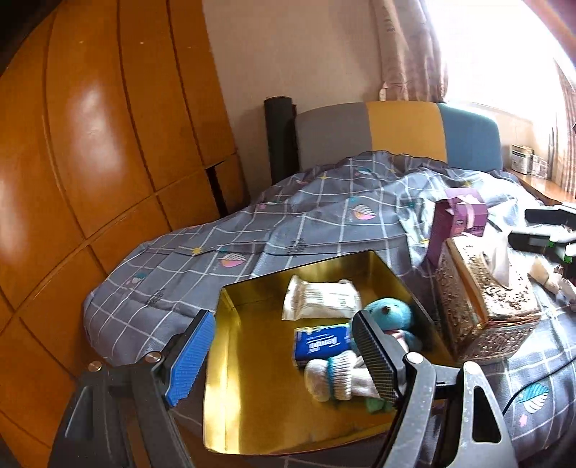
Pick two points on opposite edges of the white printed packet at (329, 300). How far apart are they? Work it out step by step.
Real span ≈ 12.0 cm
Edge pixels: (285, 297), (361, 303)
Span in pixels = √((361 − 285)² + (303 − 297)²) = 76 px
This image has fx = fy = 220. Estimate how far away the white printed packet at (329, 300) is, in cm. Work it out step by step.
Distance from the camera = focal length × real span / span in pixels = 220 × 12.0 / 76 = 34.7 cm
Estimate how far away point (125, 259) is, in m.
0.673
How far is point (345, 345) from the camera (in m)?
0.249
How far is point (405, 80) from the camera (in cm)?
78.5
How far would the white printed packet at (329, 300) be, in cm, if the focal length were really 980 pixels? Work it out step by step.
Distance from the camera = focal length × real span / span in pixels = 980 × 12.0 / 76 = 154.7 cm
